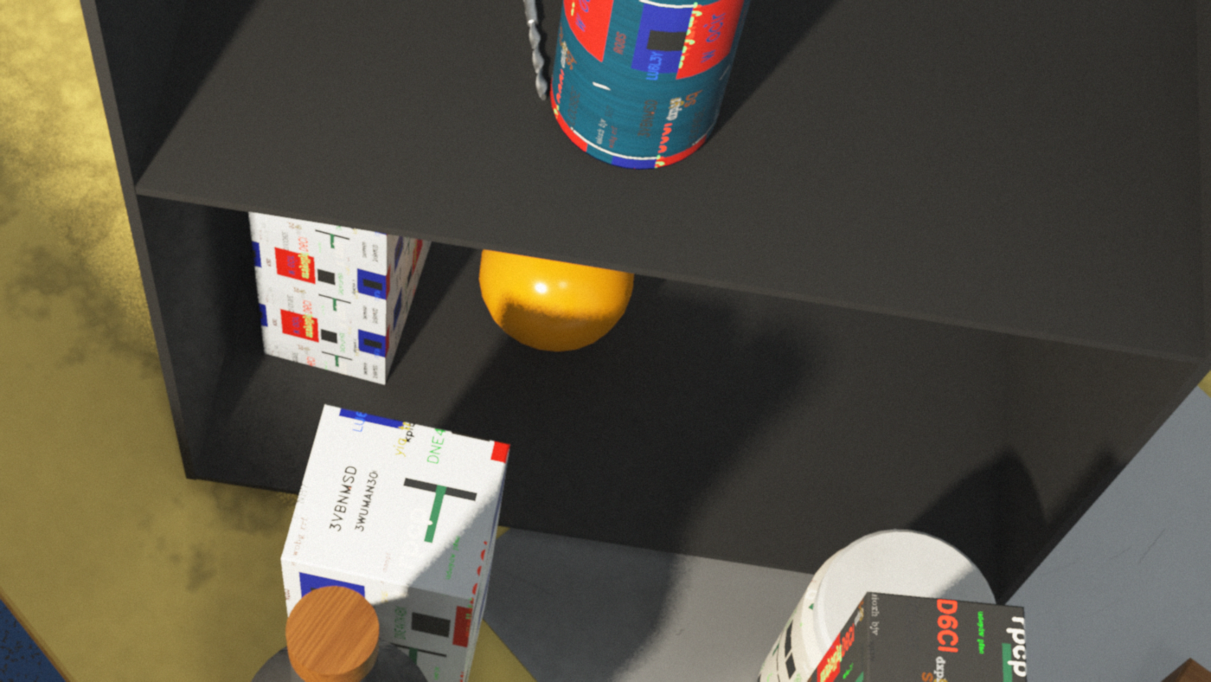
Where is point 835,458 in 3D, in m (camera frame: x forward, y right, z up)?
(0.999, 0.119, -0.061)

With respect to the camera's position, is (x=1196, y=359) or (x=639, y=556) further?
(x=639, y=556)

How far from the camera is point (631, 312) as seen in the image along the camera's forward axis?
1.025 metres

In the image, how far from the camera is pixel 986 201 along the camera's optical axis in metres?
0.752

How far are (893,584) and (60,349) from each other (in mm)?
447

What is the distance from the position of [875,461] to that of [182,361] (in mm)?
360

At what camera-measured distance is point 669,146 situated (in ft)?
2.382

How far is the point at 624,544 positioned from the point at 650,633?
0.155ft

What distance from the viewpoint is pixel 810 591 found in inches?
33.06

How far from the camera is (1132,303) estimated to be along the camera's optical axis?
2.421ft

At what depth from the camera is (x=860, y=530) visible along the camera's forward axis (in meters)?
0.982

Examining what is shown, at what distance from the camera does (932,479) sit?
3.279 feet

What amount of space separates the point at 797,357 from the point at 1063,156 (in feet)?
0.926

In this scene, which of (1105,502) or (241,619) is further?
(1105,502)

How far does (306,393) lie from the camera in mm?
984

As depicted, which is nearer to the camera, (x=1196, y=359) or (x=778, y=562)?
(x=1196, y=359)

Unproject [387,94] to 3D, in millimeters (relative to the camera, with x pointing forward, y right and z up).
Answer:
(745, -84, 95)
